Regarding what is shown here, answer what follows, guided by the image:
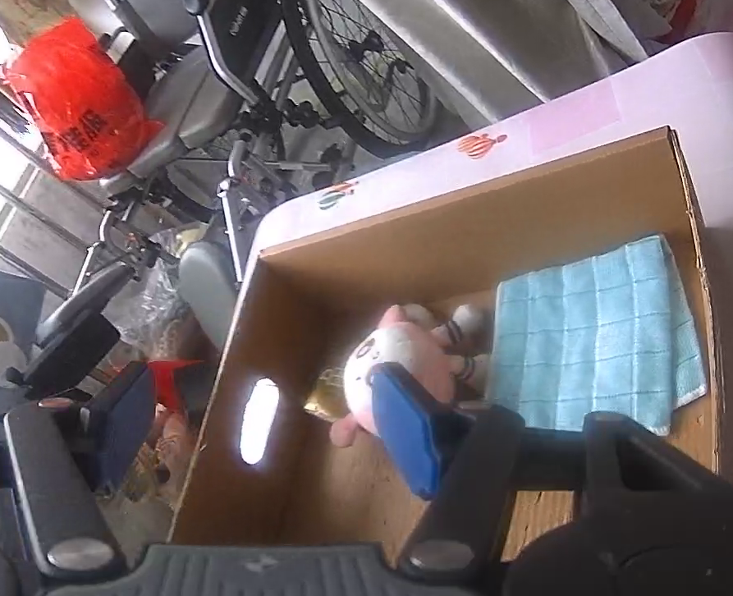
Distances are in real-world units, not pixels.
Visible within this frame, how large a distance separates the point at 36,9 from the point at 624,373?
71.98 inches

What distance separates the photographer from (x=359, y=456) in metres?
0.518

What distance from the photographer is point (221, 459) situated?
0.484 m

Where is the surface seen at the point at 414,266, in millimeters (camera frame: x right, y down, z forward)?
(40, -26, 510)

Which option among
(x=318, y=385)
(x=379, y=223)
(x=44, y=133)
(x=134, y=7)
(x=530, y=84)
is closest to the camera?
(x=379, y=223)

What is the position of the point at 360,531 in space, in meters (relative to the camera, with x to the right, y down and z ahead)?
(0.001, 0.190, 0.476)

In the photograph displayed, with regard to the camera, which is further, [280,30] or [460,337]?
[280,30]

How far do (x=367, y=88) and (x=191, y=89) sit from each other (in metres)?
0.366

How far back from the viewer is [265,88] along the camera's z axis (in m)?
1.072

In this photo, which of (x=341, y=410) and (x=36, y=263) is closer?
(x=341, y=410)

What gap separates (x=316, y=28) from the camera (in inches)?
43.20

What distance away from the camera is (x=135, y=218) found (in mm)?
1325

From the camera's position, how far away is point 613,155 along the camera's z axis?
0.366 meters

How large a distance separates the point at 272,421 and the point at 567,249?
28.8 centimetres

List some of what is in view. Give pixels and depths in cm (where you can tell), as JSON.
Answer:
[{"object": "towel", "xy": [593, 345], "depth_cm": 42.7}, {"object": "red plastic bag", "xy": [80, 108], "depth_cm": 106.0}, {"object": "plush toy", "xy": [401, 355]}, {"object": "wheelchair", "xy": [222, 8], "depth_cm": 99.7}]

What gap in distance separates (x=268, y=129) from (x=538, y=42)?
0.486 m

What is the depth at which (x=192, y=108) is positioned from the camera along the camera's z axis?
3.522 feet

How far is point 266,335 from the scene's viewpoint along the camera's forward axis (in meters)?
0.546
